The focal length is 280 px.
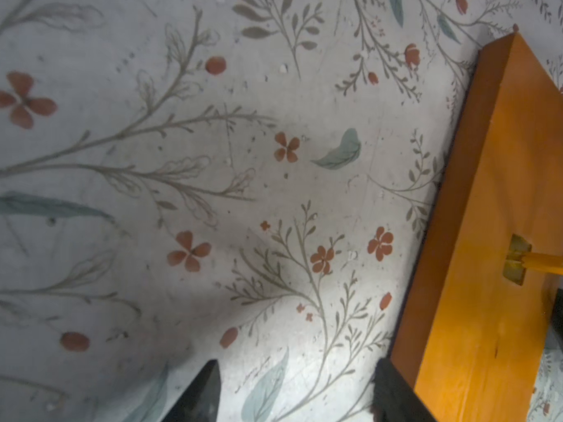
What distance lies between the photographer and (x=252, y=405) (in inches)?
4.53

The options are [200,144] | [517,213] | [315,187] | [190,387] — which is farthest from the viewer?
[517,213]

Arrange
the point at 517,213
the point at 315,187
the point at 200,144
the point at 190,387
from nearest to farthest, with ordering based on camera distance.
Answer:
1. the point at 190,387
2. the point at 200,144
3. the point at 315,187
4. the point at 517,213

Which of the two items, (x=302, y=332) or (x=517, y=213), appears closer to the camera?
(x=302, y=332)

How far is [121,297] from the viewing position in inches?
3.71

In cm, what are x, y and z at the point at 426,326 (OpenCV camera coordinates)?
(7.0, 5.2, 12.8)

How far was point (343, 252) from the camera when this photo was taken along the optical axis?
0.426 feet

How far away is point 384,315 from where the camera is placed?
5.61 inches

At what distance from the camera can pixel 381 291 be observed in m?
0.14

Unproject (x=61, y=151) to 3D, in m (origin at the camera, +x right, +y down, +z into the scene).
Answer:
(-0.065, -0.016, 0.086)

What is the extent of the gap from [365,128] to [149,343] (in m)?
0.12

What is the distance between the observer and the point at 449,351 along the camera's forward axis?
13.1 centimetres

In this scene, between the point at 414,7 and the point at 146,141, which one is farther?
the point at 414,7

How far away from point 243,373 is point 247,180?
73 millimetres

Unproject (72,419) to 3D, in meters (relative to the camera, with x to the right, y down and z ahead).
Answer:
(-0.066, 0.062, 0.091)

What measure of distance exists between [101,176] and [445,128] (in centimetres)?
16.6

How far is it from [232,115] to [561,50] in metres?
0.27

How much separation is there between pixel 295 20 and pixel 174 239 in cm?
9.4

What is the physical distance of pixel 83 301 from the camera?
3.55 inches

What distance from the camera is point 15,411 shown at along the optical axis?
85mm

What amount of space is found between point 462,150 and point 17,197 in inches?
7.33

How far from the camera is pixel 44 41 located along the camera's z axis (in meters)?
0.08

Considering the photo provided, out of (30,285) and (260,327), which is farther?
(260,327)
